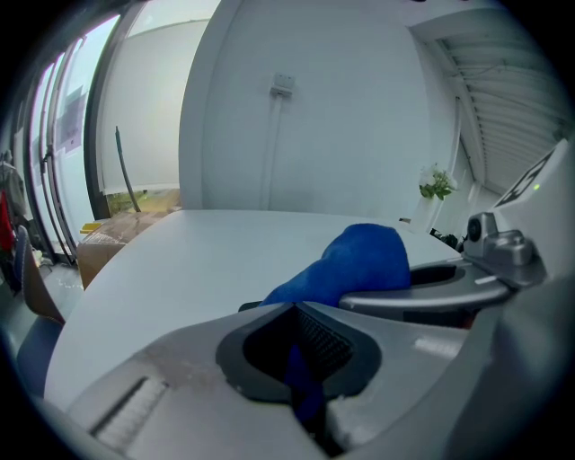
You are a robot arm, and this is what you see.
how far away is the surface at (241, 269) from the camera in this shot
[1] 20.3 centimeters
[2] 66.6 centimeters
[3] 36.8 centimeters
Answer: [1] 20.3 centimeters
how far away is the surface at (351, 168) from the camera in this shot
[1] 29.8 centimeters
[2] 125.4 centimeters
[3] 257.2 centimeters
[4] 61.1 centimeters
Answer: [4] 61.1 centimeters
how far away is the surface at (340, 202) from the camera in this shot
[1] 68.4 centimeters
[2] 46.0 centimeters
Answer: [1] 68.4 centimeters
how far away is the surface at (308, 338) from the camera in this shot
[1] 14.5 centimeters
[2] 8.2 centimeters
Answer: [2] 8.2 centimeters
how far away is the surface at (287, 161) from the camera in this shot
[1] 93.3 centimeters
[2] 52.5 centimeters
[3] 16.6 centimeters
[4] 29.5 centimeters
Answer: [2] 52.5 centimeters
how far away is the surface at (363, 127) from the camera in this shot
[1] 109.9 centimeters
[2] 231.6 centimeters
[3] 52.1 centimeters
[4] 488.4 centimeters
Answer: [3] 52.1 centimeters
